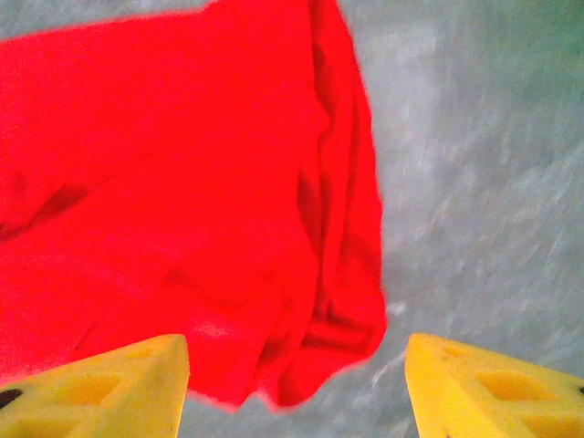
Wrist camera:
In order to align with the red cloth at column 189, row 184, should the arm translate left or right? Left
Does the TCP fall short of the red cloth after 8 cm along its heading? Yes
